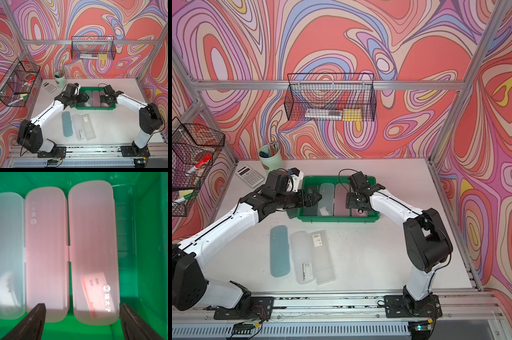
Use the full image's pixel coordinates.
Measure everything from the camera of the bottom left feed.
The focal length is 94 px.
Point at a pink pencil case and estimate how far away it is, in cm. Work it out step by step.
Location: (92, 244)
Edges: (69, 254), (117, 251)
Apparent span = sqrt((117 - 69)^2 + (254 - 251)^2) = 48 px
Physical span ≈ 7.5 cm
Distance from the camera = focal length * physical span / apparent span = 94 * 7.5 / 48 = 14.7 cm
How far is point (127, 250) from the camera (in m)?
0.159
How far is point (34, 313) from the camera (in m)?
0.083
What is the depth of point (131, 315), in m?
0.080
